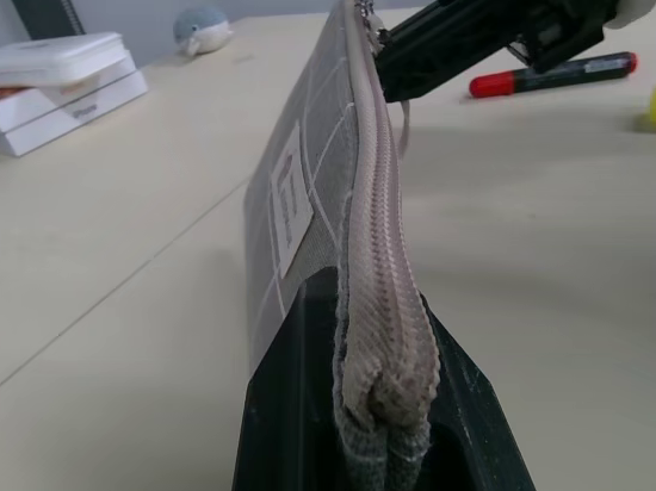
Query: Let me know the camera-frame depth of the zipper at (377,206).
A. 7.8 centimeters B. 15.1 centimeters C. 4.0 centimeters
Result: A. 7.8 centimeters
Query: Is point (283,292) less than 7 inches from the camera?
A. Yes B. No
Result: A. Yes
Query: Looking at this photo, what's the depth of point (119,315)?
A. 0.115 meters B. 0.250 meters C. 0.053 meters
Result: B. 0.250 meters
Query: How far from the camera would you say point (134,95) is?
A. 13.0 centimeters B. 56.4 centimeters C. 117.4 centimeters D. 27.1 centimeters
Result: B. 56.4 centimeters
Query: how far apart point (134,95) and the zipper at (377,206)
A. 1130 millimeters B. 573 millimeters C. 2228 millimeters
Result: B. 573 millimeters
